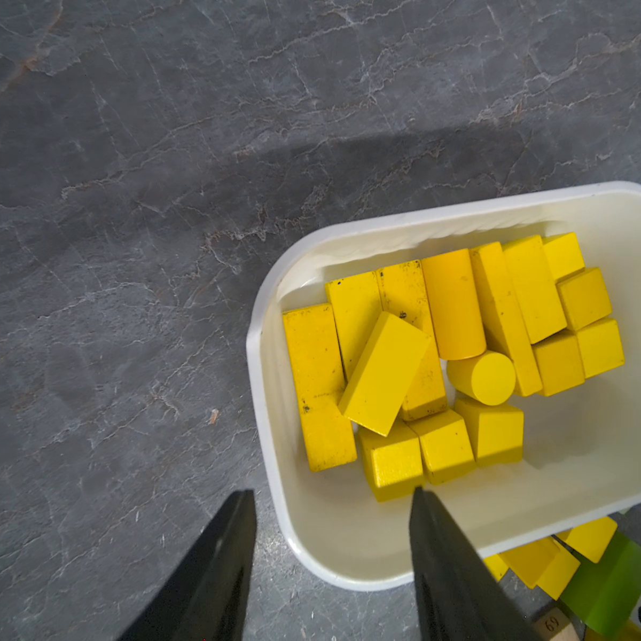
Must the jaws be moved left so they line up with the green block near <608, 584>?
(a) Yes (b) No

(b) No

Must the jaws be moved left so they line up with the yellow cube near <583, 290>?
(a) No (b) Yes

(a) No

Point the gripper at the green block near <608, 584>: going by the camera picture, up or down?
(a) down (b) up

(a) down

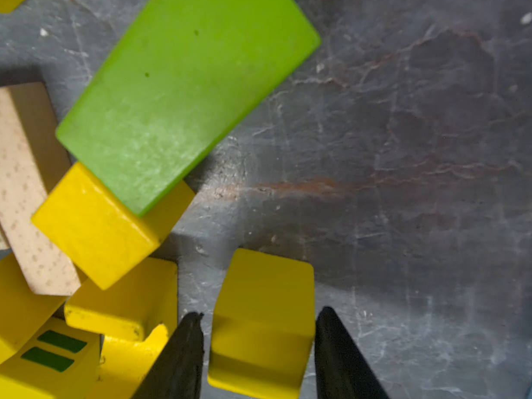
Point the gripper at the green slab near <220, 36>: going by the camera picture, up or down?
(a) up (b) down

(a) up

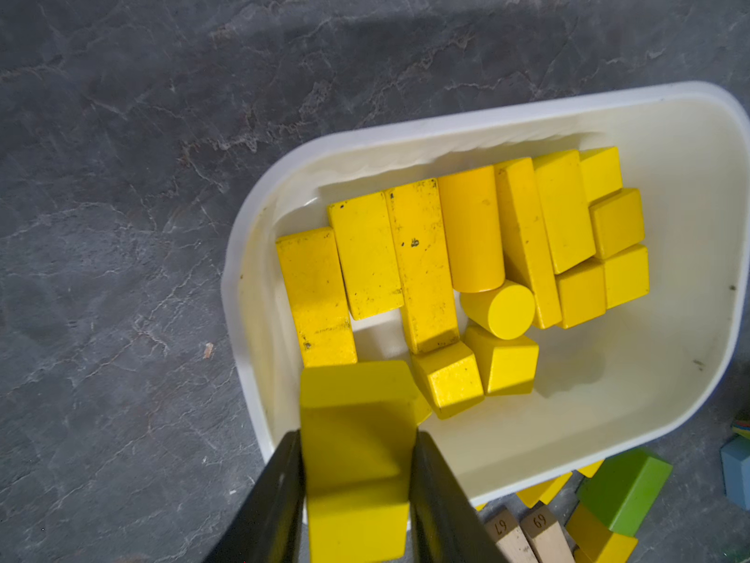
Point the gripper at the yellow building block near <308, 253>: going by the camera picture, up or down?
(a) up (b) down

(a) up

